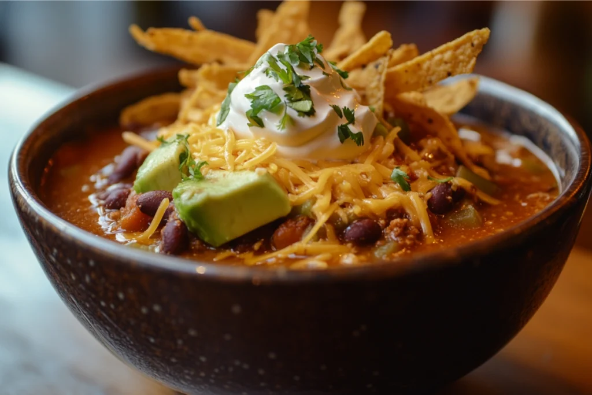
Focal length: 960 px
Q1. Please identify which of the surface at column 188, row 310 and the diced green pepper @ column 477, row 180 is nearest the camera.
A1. Should be the surface at column 188, row 310.

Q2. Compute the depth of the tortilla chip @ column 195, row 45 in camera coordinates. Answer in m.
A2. About 0.331 m.

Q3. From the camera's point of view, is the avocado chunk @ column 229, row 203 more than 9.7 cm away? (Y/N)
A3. Y.

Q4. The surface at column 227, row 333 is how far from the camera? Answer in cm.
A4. That's 20.2 cm.

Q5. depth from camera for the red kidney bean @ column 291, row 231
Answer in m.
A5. Looks like 0.236 m.

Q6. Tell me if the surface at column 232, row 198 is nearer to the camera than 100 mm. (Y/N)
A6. N.

